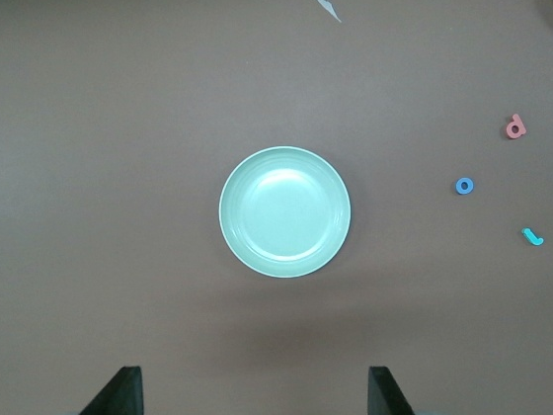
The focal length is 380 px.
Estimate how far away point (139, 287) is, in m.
0.630
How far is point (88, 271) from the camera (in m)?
0.634
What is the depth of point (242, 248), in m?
0.590
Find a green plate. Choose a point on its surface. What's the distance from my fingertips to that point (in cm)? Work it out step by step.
Where the fingertips would meet: pixel (256, 374), depth: about 16.4 cm
Green plate: pixel (284, 201), depth: about 59.0 cm
Ahead = object depth - fingertip depth = 59.0 - 16.4 = 42.6 cm
Right of the fingertips: about 1.7 cm
Down from the fingertips: about -10.6 cm
Straight-line distance = sqrt(ahead^2 + right^2 + down^2) = sqrt(42.6^2 + 1.7^2 + (-10.6)^2) = 43.9 cm
